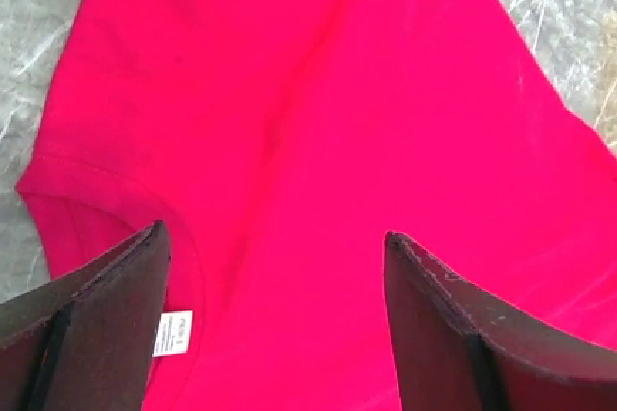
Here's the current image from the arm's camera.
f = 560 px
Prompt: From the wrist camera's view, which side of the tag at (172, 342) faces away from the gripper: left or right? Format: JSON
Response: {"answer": "left"}

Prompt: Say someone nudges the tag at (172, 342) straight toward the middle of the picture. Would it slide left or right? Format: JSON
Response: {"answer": "right"}

